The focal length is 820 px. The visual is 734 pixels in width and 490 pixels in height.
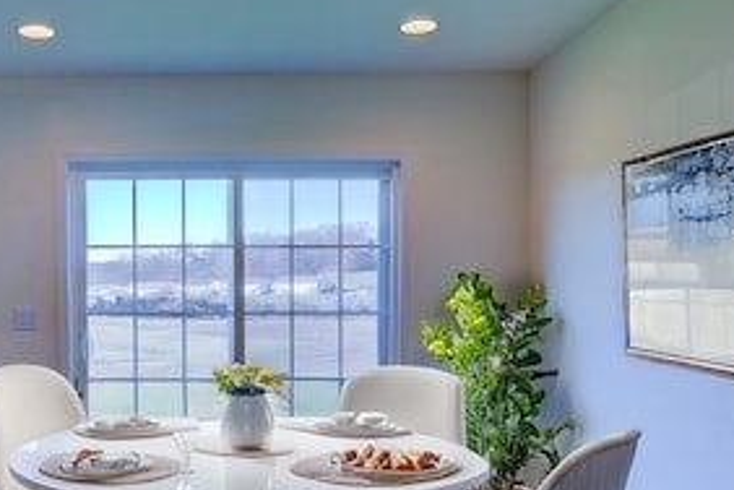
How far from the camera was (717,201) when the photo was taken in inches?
101

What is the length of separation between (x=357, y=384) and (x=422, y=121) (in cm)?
162

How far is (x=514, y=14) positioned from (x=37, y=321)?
254 centimetres

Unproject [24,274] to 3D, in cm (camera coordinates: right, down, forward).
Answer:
(-170, 14, 383)

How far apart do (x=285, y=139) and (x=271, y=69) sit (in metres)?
0.34

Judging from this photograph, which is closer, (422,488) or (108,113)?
(422,488)

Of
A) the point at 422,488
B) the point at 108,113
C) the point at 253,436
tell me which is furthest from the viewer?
the point at 108,113

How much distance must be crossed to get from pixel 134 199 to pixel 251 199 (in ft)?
1.95

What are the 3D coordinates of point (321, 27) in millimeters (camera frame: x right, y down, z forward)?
(-201, -854, 3344)

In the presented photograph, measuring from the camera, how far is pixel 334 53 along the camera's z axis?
3.73 metres

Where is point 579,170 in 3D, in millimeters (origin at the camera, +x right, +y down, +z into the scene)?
(844, -291, 3600)

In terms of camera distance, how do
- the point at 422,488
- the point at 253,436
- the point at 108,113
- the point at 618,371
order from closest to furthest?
1. the point at 422,488
2. the point at 253,436
3. the point at 618,371
4. the point at 108,113

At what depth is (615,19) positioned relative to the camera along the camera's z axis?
130 inches

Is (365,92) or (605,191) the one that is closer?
(605,191)

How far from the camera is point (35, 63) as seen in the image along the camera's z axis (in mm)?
3644

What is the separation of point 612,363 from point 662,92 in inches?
39.6

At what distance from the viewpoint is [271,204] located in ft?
13.5

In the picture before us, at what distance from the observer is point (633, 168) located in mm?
3092

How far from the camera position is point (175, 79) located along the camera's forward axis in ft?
13.1

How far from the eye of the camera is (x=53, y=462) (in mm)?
1930

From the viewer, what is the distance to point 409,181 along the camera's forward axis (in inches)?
163

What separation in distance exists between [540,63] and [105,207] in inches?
86.0
